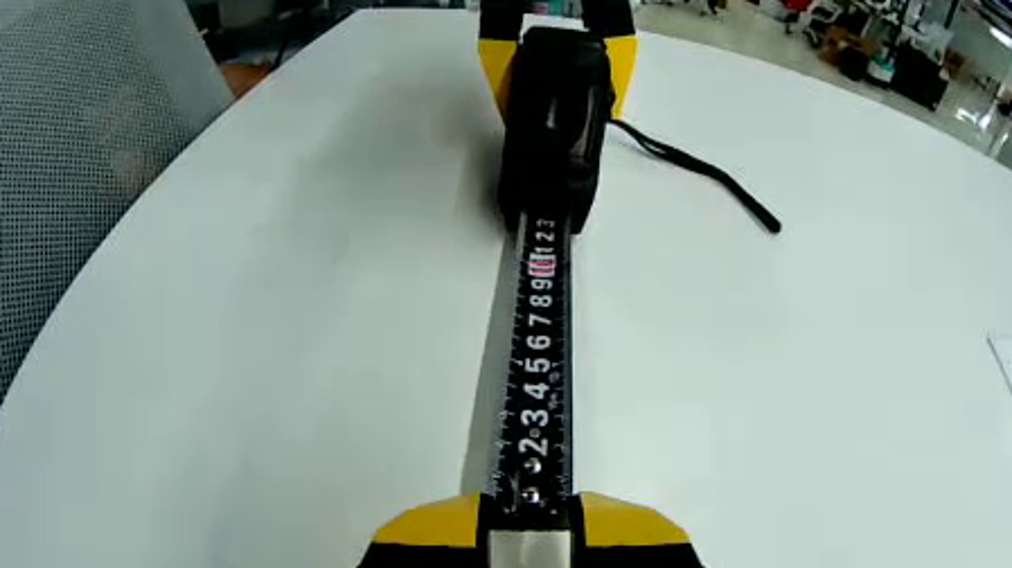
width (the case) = 4.6 centimetres
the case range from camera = 19.9 centimetres
